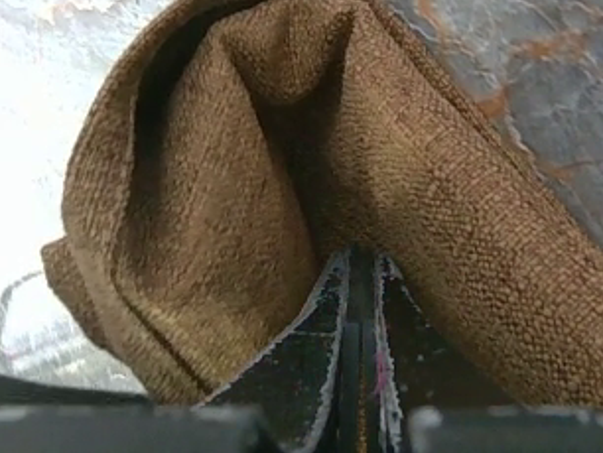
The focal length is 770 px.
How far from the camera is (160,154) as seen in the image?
12.7 cm

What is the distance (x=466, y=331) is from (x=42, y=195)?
0.228 m

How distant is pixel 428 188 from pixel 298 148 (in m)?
0.030

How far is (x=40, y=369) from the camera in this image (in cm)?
38.8

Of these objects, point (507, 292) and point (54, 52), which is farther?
point (54, 52)

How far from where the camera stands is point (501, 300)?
119 mm

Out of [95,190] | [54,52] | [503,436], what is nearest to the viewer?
[503,436]

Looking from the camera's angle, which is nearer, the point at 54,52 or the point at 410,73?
the point at 410,73

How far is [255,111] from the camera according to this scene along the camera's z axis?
0.437ft

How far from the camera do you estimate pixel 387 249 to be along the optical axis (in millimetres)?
137

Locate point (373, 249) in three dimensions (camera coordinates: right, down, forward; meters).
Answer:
(0.013, 0.004, 0.139)

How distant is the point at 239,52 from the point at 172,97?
0.044 feet

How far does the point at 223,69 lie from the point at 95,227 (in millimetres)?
32

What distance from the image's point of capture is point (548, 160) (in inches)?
4.60

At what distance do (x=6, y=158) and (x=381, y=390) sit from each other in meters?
0.286

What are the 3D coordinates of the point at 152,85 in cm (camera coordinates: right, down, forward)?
(-2.4, -2.3, 12.8)

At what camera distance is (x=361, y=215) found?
139 mm

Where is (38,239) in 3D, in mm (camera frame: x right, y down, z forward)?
(-108, 5, 332)

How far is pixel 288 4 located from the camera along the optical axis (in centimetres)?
13.0

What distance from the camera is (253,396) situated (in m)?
0.084

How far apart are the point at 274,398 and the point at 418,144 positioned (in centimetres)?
5.6

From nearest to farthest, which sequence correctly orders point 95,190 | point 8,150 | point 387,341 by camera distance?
point 387,341 → point 95,190 → point 8,150

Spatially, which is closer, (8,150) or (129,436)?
(129,436)
